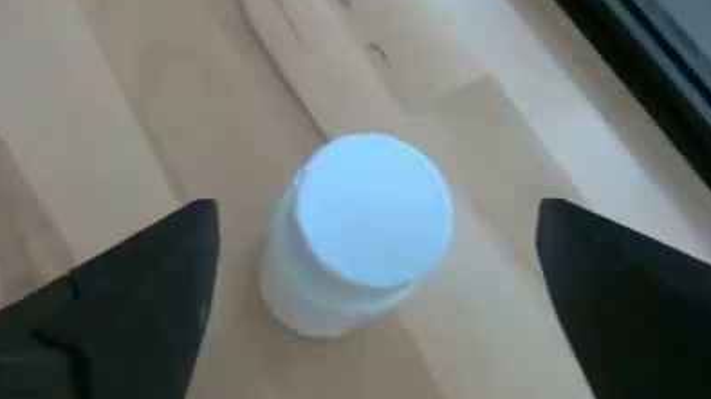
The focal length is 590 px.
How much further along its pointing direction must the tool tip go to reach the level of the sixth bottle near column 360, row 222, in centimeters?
About 1.6 cm.
